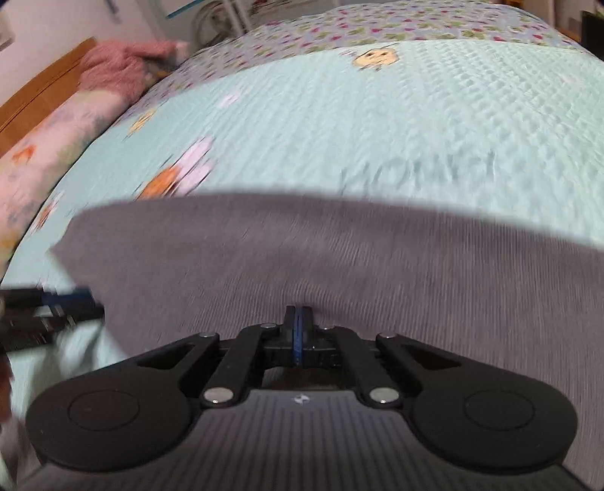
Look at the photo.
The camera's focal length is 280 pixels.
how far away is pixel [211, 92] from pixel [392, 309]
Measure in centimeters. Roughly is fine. 55 centimeters
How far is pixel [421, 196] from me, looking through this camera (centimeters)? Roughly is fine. 18 centimeters
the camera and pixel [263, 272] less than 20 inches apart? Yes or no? yes
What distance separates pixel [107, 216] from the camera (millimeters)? 290 millimeters
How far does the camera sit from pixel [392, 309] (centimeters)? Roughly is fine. 13 centimeters
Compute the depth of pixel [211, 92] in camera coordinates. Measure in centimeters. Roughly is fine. 49 centimeters
